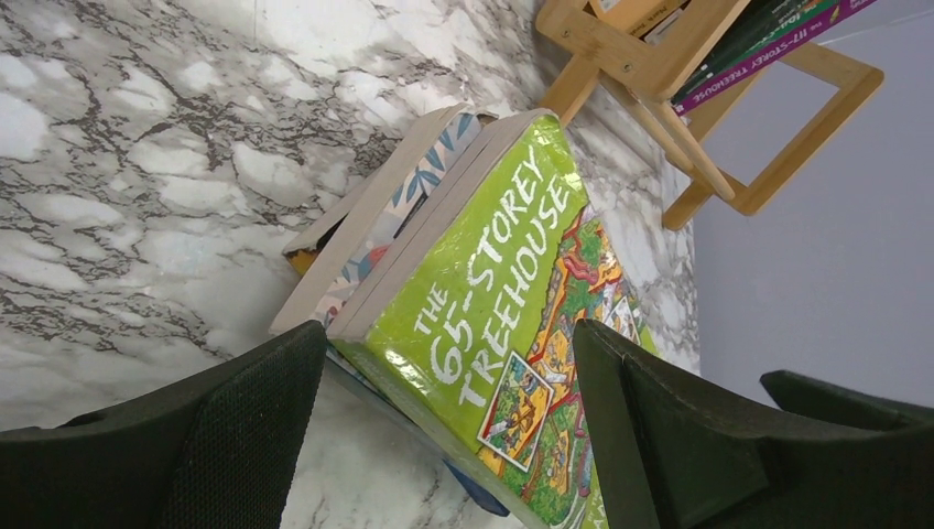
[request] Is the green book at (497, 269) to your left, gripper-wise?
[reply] no
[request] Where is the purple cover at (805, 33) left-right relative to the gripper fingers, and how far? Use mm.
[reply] right 287
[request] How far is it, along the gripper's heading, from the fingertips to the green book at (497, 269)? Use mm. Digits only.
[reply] 41
